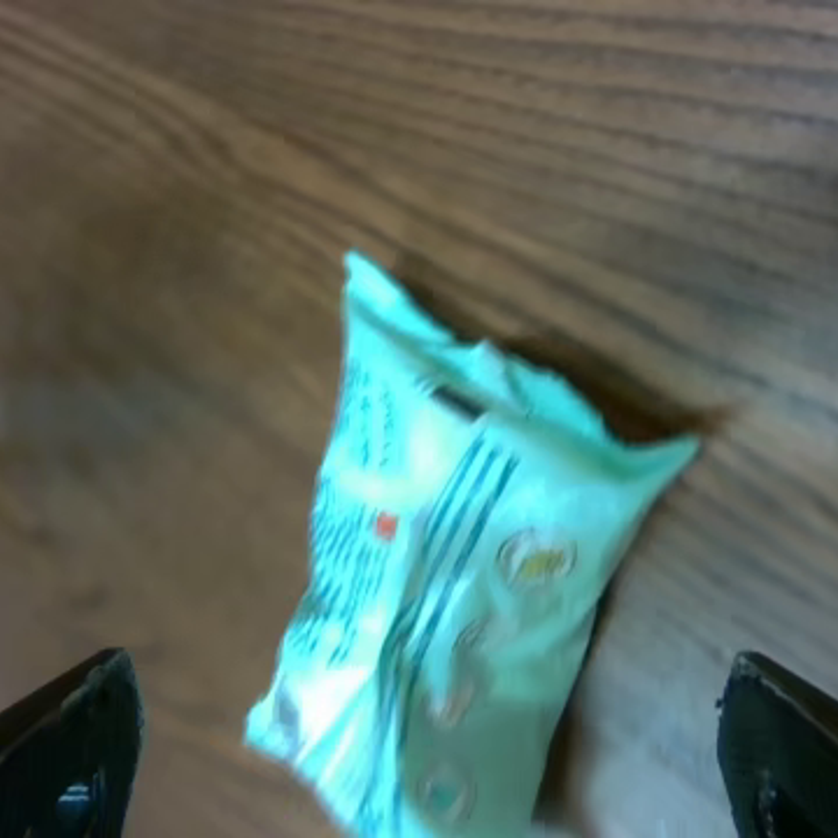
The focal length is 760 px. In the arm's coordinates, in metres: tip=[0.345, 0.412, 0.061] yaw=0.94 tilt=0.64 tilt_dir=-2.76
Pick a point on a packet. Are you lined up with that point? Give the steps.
Packet: pixel (445, 618)
Going straight down, the gripper lands at: (581, 577)
Error right in the image ≈ -0.022 m
Error up in the image ≈ -0.009 m
Image right, in the arm's axes = (cos(yaw), sin(yaw)) = (cos(0.94), sin(0.94)) = (0.590, 0.808)
Image up, in the arm's axes = (-sin(yaw), cos(yaw)) = (-0.808, 0.590)
Move = error right × image right + error up × image up = -0.022 × (0.590, 0.808) + (-0.009) × (-0.808, 0.590) = (-0.006, -0.023) m
Target = tip + move = (0.345, 0.412) + (-0.006, -0.023) = (0.339, 0.389) m
Length of the move = √((-0.006)² + (-0.023)²) = 0.024 m
Lined up (within 0.02 m)? 0.024 ≥ 0.02, so no
